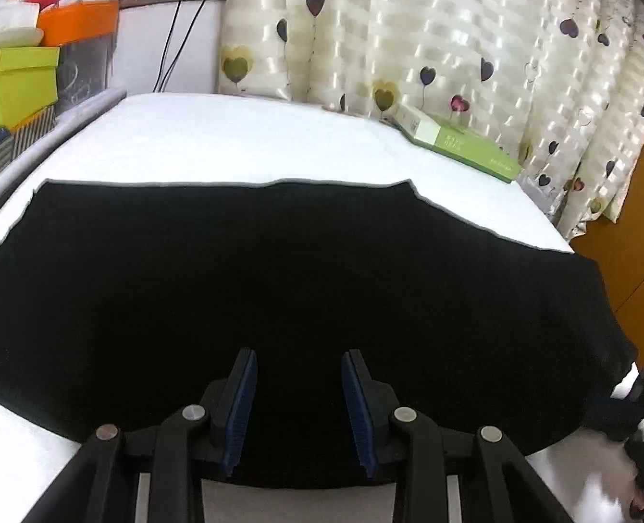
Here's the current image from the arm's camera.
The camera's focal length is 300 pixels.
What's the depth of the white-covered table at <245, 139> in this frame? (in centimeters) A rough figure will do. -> 29 centimeters
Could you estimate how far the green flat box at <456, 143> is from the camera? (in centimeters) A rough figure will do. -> 44 centimeters
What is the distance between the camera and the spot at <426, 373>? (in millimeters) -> 136 millimeters
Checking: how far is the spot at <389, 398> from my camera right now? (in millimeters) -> 83 millimeters
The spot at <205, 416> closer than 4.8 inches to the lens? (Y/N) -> Y
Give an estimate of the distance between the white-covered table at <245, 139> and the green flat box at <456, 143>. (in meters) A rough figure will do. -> 0.35 meters
